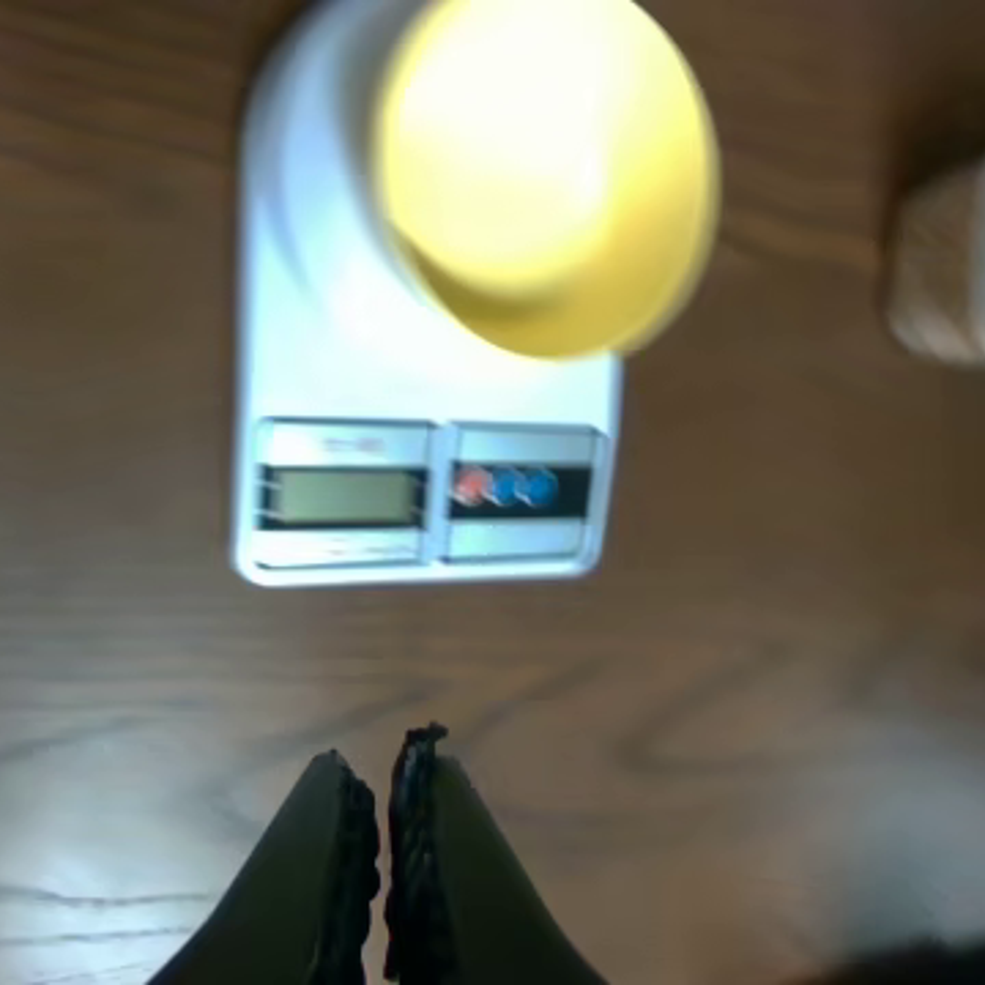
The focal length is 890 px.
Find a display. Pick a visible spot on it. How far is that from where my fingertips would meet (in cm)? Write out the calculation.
Where the fingertips would meet: at (381, 808), depth ≈ 9.5 cm
Display: at (362, 496), depth ≈ 33.1 cm
Forward = object depth - fingertip depth = 33.1 - 9.5 = 23.6 cm
Right of the fingertips ≈ -0.9 cm
Down from the fingertips ≈ -3.3 cm
Total distance = √(forward² + right² + down²) = √(23.6² + (-0.9)² + (-3.3)²) = 23.8 cm
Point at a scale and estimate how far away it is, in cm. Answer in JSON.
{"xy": [422, 439], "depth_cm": 33.4}
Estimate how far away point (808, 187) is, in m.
0.416
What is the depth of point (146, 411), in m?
0.317
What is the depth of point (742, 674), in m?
0.432
